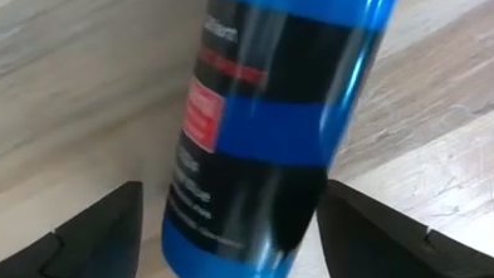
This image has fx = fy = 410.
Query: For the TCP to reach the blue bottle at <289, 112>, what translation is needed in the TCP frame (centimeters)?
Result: The fingertips need to go 0.9cm right, 3.2cm up and 2.3cm back.
